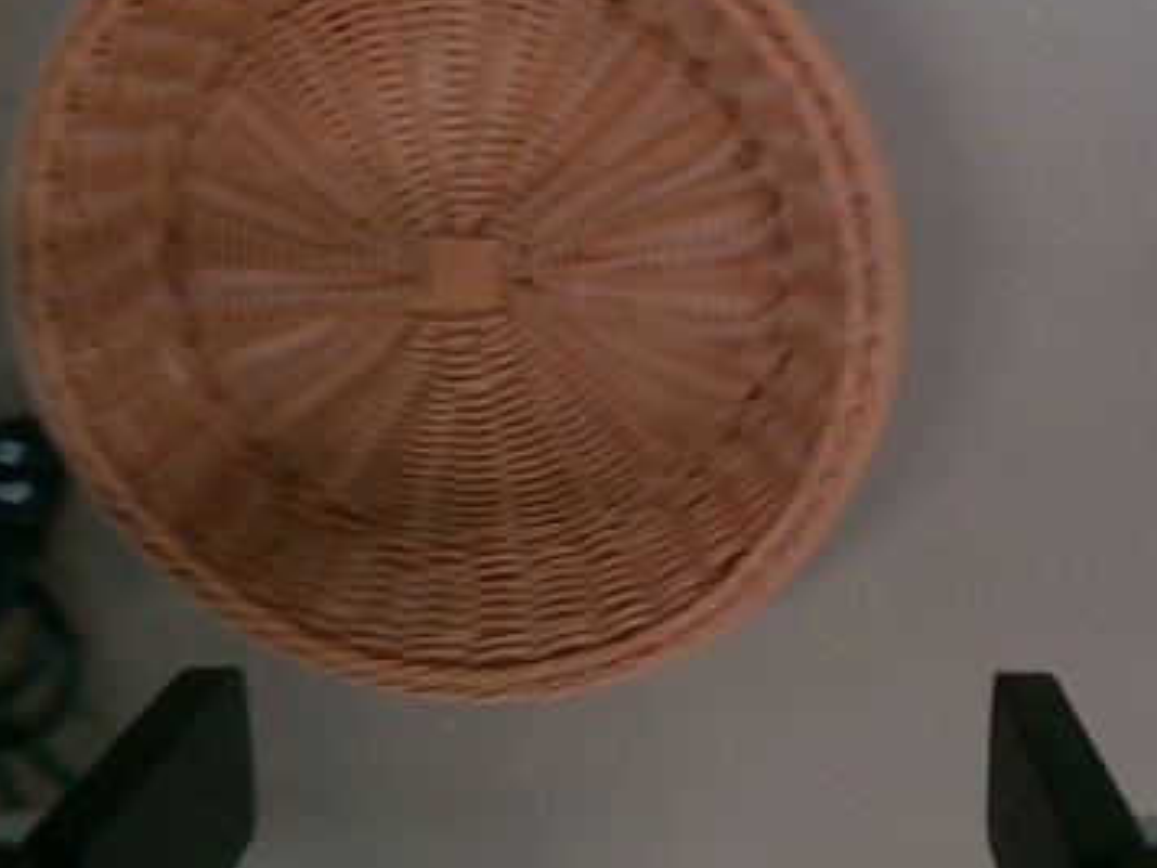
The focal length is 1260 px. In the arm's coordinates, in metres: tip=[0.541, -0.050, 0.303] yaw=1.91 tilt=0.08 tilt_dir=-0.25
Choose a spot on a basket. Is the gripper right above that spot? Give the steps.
Basket: pixel (459, 255)
Spot straight below the gripper: (722, 242)
Offset right in the image ≈ -0.095 m
Offset up in the image ≈ -0.005 m
Image right, in the arm's axes = (cos(yaw), sin(yaw)) = (cos(1.91), sin(1.91)) = (-0.333, 0.943)
Image up, in the arm's axes = (-sin(yaw), cos(yaw)) = (-0.943, -0.333)
Move = offset right × image right + offset up × image up = -0.095 × (-0.333, 0.943) + (-0.005) × (-0.943, -0.333) = (0.036, -0.088) m
New position = tip + move = (0.541, -0.050) + (0.036, -0.088) = (0.577, -0.138) m
Distance to move = √(0.036² + (-0.088)²) = 0.095 m
Lined up (within 0.02 m)? 0.095 ≥ 0.02, so no
